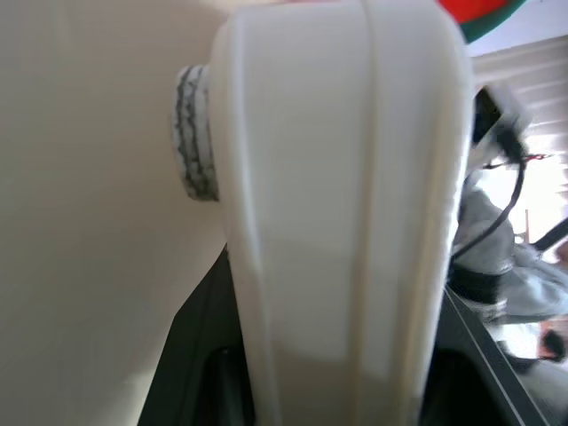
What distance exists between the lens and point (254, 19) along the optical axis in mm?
55

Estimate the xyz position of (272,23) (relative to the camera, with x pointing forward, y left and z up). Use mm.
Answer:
(54, 2, 30)

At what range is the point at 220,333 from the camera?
0.061m

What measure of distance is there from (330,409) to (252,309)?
2.3 centimetres

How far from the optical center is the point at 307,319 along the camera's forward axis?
0.057 meters

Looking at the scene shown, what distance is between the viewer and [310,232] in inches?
2.18

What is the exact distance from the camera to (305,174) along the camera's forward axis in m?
0.054

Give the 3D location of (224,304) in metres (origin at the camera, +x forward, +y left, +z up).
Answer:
(0.066, 0.011, -0.017)

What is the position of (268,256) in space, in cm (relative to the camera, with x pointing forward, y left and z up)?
(5.6, 0.2, -0.7)

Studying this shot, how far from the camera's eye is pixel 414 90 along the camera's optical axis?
5.3 cm

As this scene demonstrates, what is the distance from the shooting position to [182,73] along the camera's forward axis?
2.46 inches

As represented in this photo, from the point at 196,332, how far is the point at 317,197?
0.032 meters

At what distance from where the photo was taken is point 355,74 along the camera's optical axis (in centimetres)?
5.3

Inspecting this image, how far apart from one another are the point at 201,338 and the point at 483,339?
0.051 metres

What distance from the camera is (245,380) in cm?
6.1

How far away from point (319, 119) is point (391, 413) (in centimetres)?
5.2
